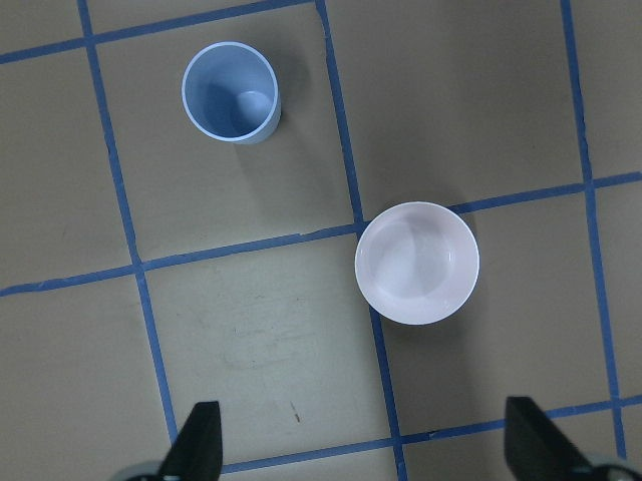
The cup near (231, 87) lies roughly 0.384 meters from the fingertips.
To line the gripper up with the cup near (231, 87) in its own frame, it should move 0.107 meters left and 0.176 meters up.
